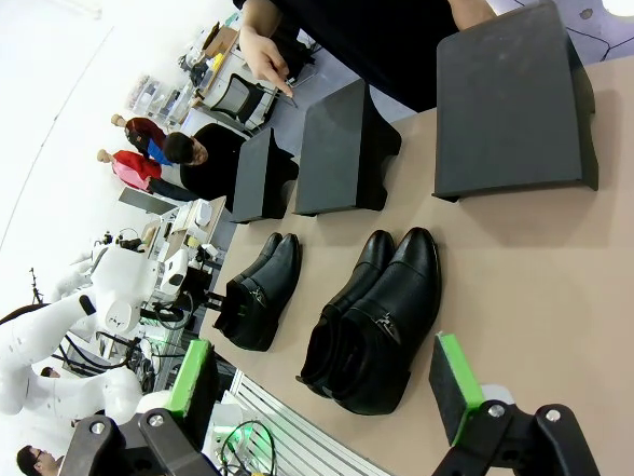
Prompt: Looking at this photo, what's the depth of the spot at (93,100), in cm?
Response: 424.3

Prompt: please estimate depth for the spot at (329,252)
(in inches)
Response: 30.6

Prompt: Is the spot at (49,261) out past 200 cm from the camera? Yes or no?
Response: yes

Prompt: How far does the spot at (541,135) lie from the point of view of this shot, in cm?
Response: 38.0

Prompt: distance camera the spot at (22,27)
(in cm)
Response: 338.2

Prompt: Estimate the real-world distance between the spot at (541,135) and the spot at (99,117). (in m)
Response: 5.221

